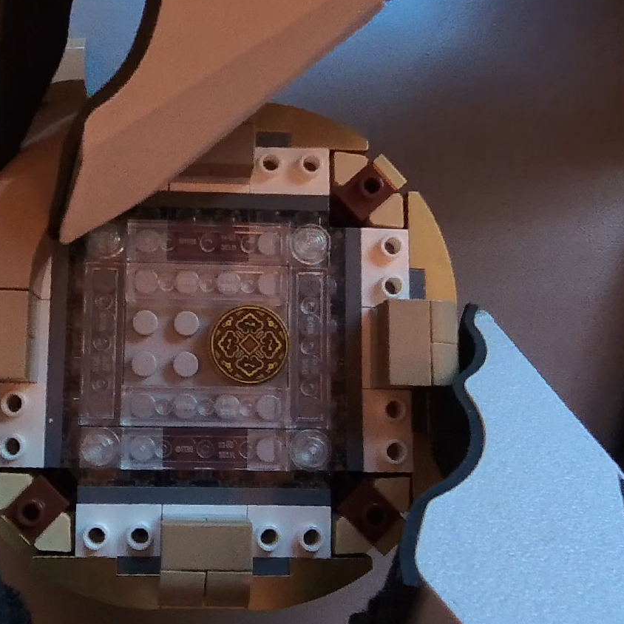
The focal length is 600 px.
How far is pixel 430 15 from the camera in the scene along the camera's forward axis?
19.7 cm

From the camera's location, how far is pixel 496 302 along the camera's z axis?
0.596 feet

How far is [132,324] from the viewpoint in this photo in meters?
0.112

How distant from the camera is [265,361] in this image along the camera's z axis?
11.5 centimetres
